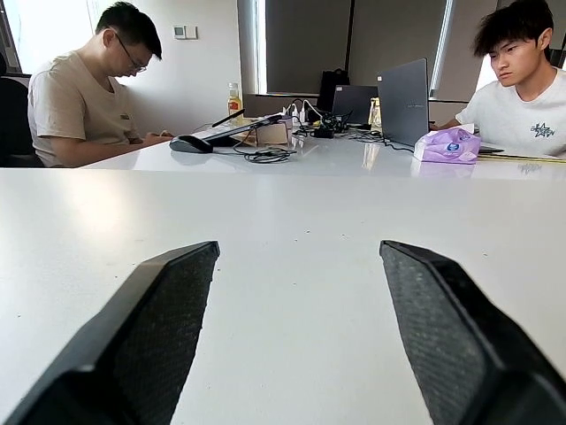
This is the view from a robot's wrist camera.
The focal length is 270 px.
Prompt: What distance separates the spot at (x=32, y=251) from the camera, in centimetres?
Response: Estimated at 20.5 centimetres.

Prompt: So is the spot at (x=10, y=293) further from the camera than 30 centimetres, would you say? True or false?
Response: False

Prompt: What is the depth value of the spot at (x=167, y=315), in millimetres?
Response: That's 66 millimetres.

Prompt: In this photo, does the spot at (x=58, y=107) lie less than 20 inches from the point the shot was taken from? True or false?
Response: False

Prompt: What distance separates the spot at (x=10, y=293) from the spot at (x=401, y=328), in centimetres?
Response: Roughly 22.0 centimetres in a straight line.

